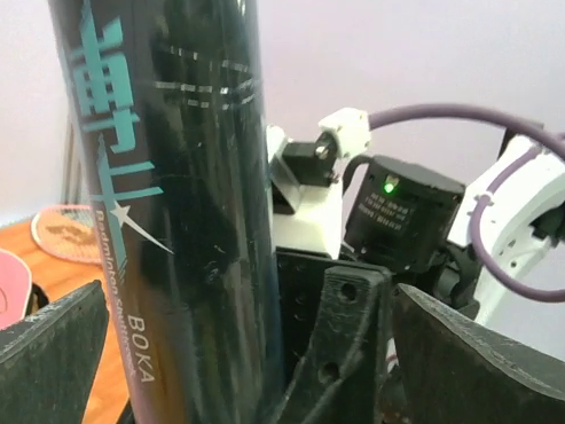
- Which is closer to the camera if you compare the point at (9,218) and the point at (437,245)?
- The point at (437,245) is nearer the lens.
- Which is closer to the camera if you compare the point at (23,188) and the point at (232,77)?
- The point at (232,77) is nearer the lens.
- Which is closer to the camera if you compare the point at (542,222) and the point at (179,5)?
- The point at (179,5) is nearer the lens.
- The point at (254,92) to the point at (232,77), how far?
- Roughly 1.3 centimetres.
- Depth of the point at (254,92) from the viewer?
- I'd say 15.7 centimetres.
- Estimate how far the point at (9,218) lies from the point at (437,245) in the physical scene.
- About 86.9 centimetres.
